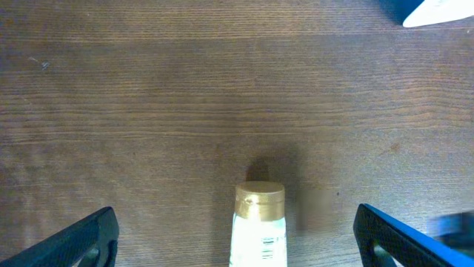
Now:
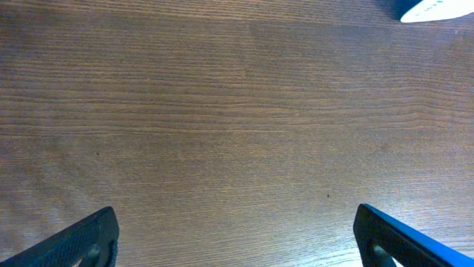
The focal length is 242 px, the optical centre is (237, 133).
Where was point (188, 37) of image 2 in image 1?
[205, 55]
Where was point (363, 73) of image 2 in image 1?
[368, 77]
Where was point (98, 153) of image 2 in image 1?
[135, 153]
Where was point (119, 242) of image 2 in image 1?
[150, 228]
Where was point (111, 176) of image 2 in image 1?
[144, 172]
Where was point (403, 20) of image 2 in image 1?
[405, 25]
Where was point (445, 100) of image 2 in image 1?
[461, 99]
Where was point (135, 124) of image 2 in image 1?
[163, 129]
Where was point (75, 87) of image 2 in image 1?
[118, 100]
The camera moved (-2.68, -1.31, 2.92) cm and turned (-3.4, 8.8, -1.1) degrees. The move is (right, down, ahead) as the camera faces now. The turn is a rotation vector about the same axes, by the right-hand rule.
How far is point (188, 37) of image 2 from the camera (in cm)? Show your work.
In image 1: (205, 55)
Lens distortion: small
Without the rotation = (205, 55) rotated by (3.4, -8.8, 1.1) degrees = (167, 35)
Disparity in x = 167 - 188 = -21 px
Pixels from centre = 167 - 237 = -70 px
Depth = (focal length * move right - pixels from centre * move ahead) / disparity = (242 * (-2.68) - (-70) * 2.92) / (-21) = (-648.56 - (-204.4)) / (-21) = -444.16 / (-21) = 21.2 cm
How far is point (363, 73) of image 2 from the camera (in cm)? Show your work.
In image 1: (368, 77)
Lens distortion: small
Without the rotation = (368, 77) rotated by (3.4, -8.8, 1.1) degrees = (326, 68)
Disparity in x = 326 - 363 = -37 px
Pixels from centre = 326 - 237 = 89 px
Depth = (focal length * move right - pixels from centre * move ahead) / disparity = (242 * (-2.68) - 89 * 2.92) / (-37) = (-648.56 - 259.88) / (-37) = -908.44 / (-37) = 24.6 cm
